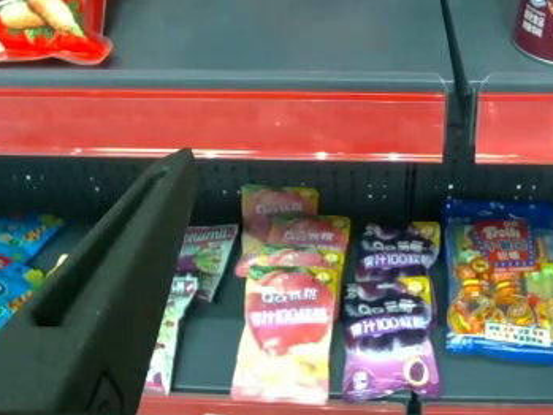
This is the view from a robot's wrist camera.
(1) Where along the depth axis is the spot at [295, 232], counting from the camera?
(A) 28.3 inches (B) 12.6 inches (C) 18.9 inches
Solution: (A) 28.3 inches
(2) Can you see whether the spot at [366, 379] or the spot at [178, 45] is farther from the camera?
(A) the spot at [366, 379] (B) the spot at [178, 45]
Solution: (A) the spot at [366, 379]
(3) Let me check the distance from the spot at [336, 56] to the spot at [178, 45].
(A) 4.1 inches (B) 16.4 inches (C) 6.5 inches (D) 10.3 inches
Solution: (A) 4.1 inches
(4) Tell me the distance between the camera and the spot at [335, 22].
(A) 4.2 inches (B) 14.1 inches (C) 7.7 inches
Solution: (B) 14.1 inches
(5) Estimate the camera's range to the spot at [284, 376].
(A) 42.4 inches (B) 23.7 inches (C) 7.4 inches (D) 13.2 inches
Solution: (B) 23.7 inches
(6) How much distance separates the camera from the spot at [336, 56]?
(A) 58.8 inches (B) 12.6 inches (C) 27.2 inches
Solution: (B) 12.6 inches
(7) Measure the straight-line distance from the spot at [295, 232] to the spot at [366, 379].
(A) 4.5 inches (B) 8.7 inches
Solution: (B) 8.7 inches
